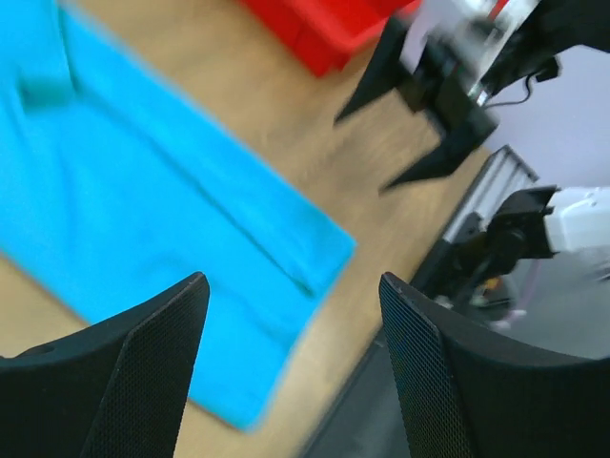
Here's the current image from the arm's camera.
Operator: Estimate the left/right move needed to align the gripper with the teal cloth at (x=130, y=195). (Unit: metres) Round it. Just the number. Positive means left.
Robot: +0.16
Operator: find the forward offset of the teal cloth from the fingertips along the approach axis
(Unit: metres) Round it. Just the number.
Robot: 0.18
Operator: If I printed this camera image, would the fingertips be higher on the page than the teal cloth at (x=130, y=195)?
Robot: no
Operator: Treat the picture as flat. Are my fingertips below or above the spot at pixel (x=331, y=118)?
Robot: below
